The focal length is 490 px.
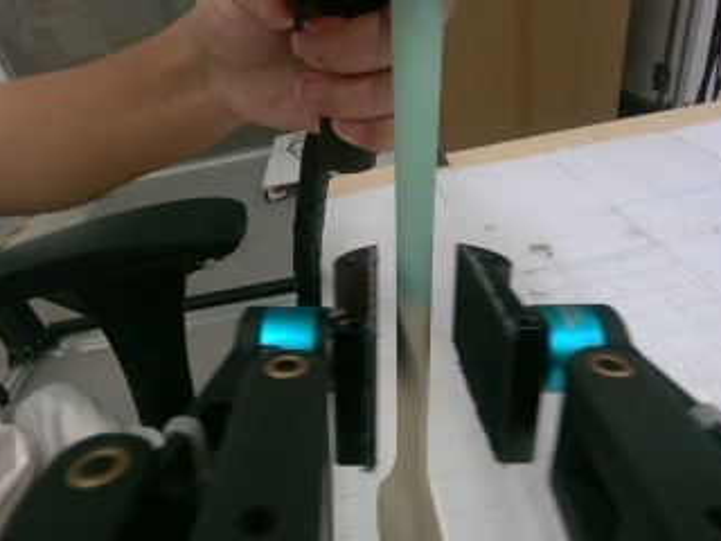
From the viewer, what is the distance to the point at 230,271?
5.367 ft

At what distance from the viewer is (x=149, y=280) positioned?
0.424 m

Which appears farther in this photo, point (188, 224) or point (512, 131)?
point (512, 131)

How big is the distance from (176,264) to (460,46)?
5.052 ft

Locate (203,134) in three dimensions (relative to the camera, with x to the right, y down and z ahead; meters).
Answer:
(-0.092, -0.080, 0.289)

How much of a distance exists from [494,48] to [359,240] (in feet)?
4.939

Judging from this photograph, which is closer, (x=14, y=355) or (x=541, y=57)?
(x=14, y=355)

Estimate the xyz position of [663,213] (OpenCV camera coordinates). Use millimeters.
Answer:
(240, -46, 383)

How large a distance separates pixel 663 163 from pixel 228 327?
1.172 metres

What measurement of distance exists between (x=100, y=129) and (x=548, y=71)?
1.754 meters

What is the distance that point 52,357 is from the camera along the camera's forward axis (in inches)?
49.29

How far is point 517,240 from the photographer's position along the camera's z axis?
0.386 metres

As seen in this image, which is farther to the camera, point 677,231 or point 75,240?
point 75,240

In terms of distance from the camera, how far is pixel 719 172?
42.2cm

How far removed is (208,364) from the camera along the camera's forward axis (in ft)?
4.186

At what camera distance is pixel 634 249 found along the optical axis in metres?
0.351

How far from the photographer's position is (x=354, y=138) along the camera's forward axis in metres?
0.214

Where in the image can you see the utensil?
(415, 136)
